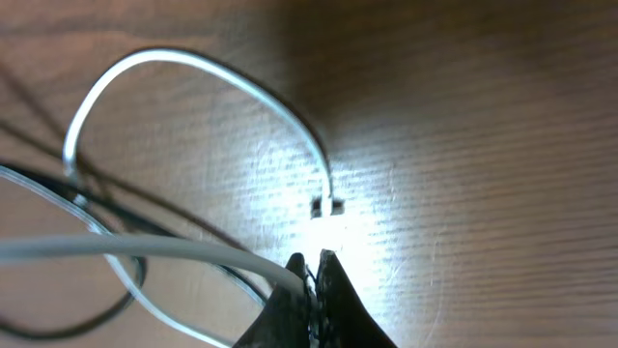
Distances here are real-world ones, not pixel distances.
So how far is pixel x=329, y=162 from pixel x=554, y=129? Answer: Approximately 8.1 cm.
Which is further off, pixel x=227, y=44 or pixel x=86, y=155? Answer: Pixel x=86, y=155.
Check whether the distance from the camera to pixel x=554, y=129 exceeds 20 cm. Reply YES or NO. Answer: NO.
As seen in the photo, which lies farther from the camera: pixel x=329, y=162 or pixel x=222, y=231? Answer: Pixel x=222, y=231.
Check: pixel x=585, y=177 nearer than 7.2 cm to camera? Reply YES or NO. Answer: NO.
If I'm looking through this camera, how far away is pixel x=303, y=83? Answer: Approximately 11.1 cm.
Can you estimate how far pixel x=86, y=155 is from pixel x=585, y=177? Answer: Approximately 20.0 cm.
